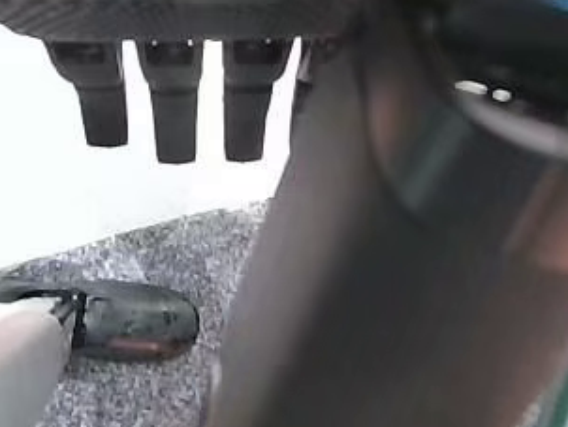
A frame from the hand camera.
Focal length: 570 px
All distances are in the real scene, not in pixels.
The distance of point (x=416, y=241) from point (x=249, y=294) is about 3.8 cm.
Between point (x=258, y=273) and point (x=405, y=185), the distance is 3.6 cm.
Relative to the camera, point (x=258, y=273) sits at a depth of 9.1 cm.
The vector from point (x=234, y=232) to point (x=173, y=14) has a length of 48.6 cm.
From the look of it, point (x=249, y=294) is 9.5 cm from the camera.
Out of point (x=234, y=232) and point (x=405, y=185), closest to the camera is point (x=405, y=185).
The photo places point (x=173, y=14) at a depth of 7.1 cm.
